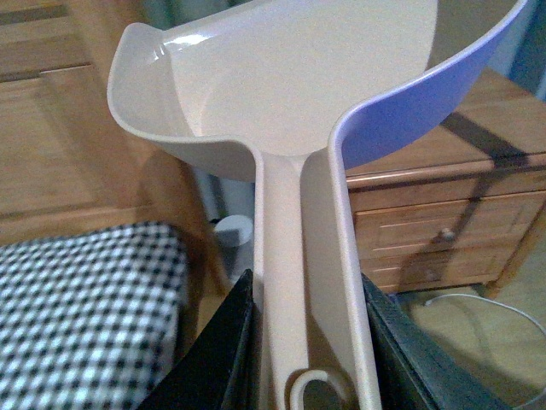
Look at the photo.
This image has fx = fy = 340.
The beige dustpan at (281, 77) appears at a camera distance of 22.2 cm.
The camera depth at the black-and-white checked pillow at (86, 308) is 42.4 cm.
Of the two, pixel (265, 280) and pixel (519, 197), the one nearest the camera is pixel (265, 280).
The distance from pixel (147, 162) to pixel (193, 132) is 26.6 cm.
From where the picture was taken, pixel (144, 198) is about 50.1 cm away.
For pixel (415, 43) versus pixel (147, 162), the deeper object is pixel (147, 162).
Going straight from the black-and-white checked pillow at (86, 308) to the beige dustpan at (281, 77) covers 37.7 cm.
